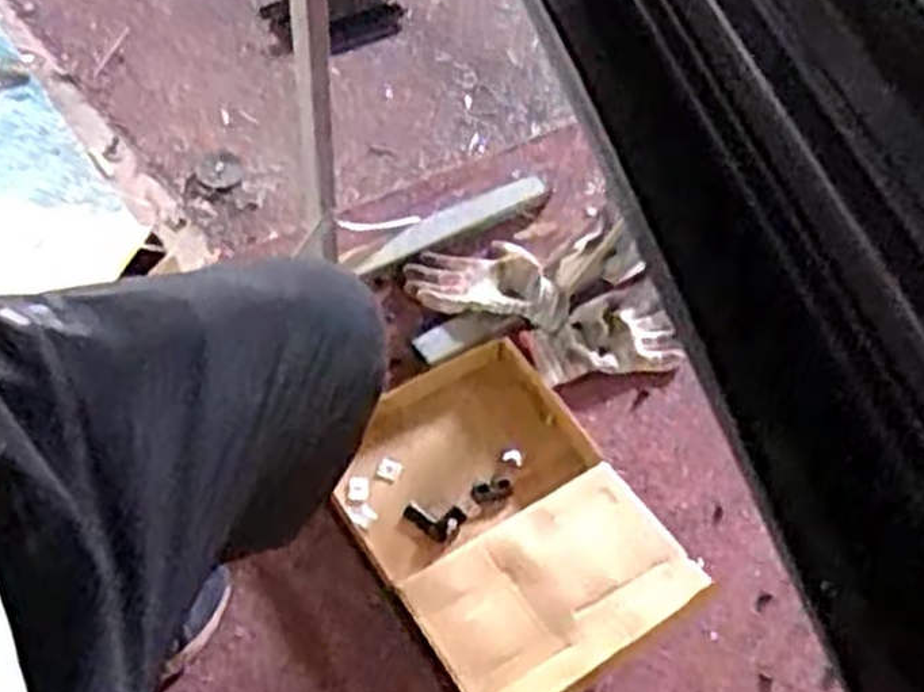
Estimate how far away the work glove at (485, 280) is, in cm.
127.7
